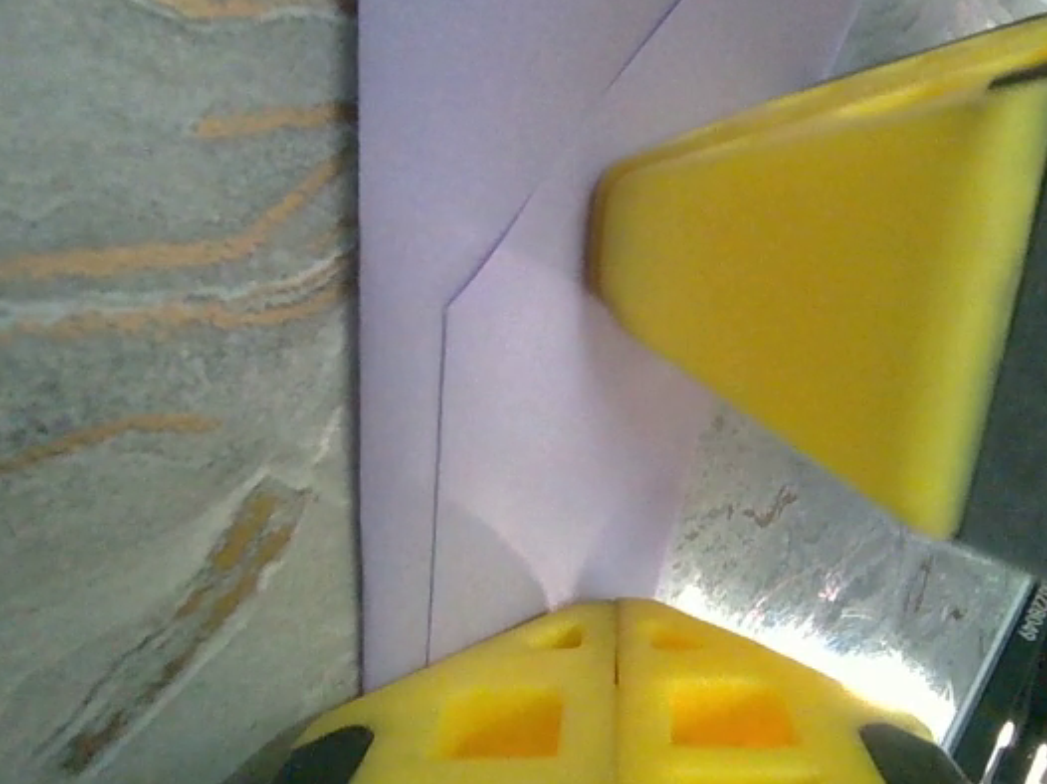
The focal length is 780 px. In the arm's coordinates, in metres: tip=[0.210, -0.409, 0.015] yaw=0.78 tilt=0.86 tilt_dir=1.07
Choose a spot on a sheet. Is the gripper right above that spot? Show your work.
Sheet: pixel (530, 112)
Where the gripper would land: (584, 631)
Offset right in the picture ≈ -0.009 m
Offset up in the picture ≈ 0.061 m
Picture right, in the arm's axes = (cos(yaw), sin(yaw)) = (cos(0.78), sin(0.78)) = (0.711, 0.703)
Picture up, in the arm's axes = (-sin(yaw), cos(yaw)) = (-0.703, 0.711)
Move = offset right · picture right + offset up · picture up = -0.009 · (0.711, 0.703) + 0.061 · (-0.703, 0.711) = (-0.049, 0.037) m
Target = tip + move = (0.210, -0.409) + (-0.049, 0.037) = (0.161, -0.372) m
Distance to move = √((-0.049)² + 0.037²) = 0.061 m
Lined up (within 0.02 m)? 0.061 ≥ 0.02, so no
